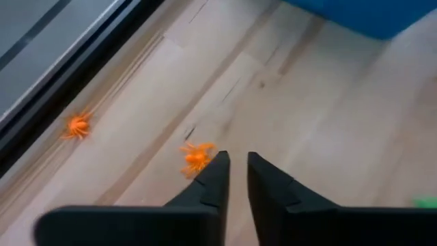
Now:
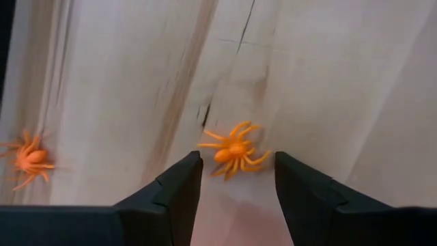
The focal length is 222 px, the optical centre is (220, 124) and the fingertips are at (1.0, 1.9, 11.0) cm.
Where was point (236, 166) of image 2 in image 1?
[195, 167]
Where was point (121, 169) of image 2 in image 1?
[127, 148]
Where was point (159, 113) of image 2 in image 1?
[164, 124]
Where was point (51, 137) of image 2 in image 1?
[96, 118]
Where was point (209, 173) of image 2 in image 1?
[180, 168]
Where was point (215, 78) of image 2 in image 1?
[203, 115]
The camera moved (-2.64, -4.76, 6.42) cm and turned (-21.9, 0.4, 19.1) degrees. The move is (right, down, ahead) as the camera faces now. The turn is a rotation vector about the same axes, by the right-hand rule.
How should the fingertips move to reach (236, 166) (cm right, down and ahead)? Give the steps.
Same point in image 1: (195, 167)
Lens distortion: small
Corrected for the turn = (195, 167) rotated by (21.9, -0.4, -19.1) degrees = (195, 89)
Parallax in y = 89 − 166 = -77 px
Pixels from centre = 89 − 124 = -35 px
Depth = (focal length × move down − pixels from centre × move ahead) / parallax = (222 × (-4.76) − (-35) × 6.42) / (-77) = (-1056.72 − (-224.7)) / (-77) = -832.02 / (-77) = 10.8 cm
Right of the camera = (x − centre x) × depth / focal length = (236 − 220) × 10.8 / 222 = 0.8 cm
Down from the camera = (y − centre y) × depth / focal length = (166 − 124) × 10.8 / 222 = 2.0 cm
Offset = (right, down, depth) − fingertips = (0.8, 2.0, 10.8) − (1.0, 1.9, 11.0) = (-0.2, 0.1, -0.2) cm
If I closed now, would that point be between the fingertips? yes
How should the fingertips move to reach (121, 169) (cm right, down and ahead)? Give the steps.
Same point in image 1: (127, 148)
Lens distortion: small
Corrected for the turn = (127, 148) rotated by (21.9, -0.4, -19.1) degrees = (124, 94)
Parallax in y = 94 − 169 = -75 px
Pixels from centre = 94 − 124 = -30 px
Depth = (focal length × move down − pixels from centre × move ahead) / parallax = (222 × (-4.76) − (-30) × 6.42) / (-75) = (-1056.72 − (-192.6)) / (-75) = -864.12 / (-75) = 11.5 cm
Right of the camera = (x − centre x) × depth / focal length = (121 − 220) × 11.5 / 222 = -5.1 cm
Down from the camera = (y − centre y) × depth / focal length = (169 − 124) × 11.5 / 222 = 2.3 cm
Offset = (right, down, depth) − fingertips = (-5.1, 2.3, 11.5) − (1.0, 1.9, 11.0) = (-6.1, 0.4, 0.5) cm
If I closed now, would that point be between the fingertips? no
